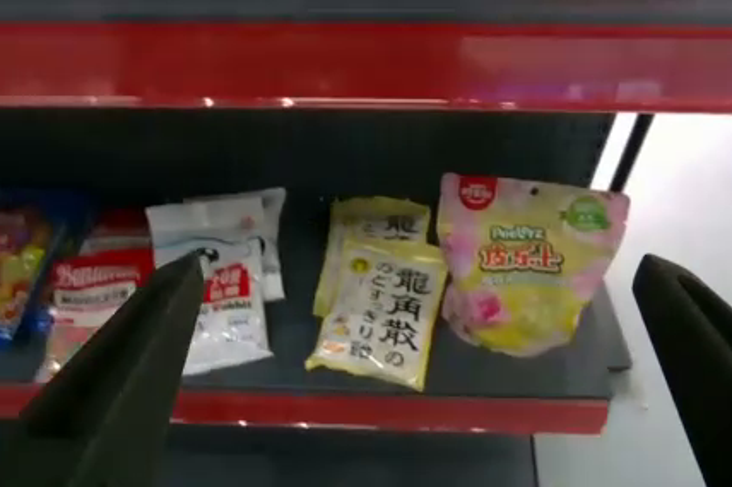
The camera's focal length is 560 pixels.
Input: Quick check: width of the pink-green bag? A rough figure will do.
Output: ~16 cm.
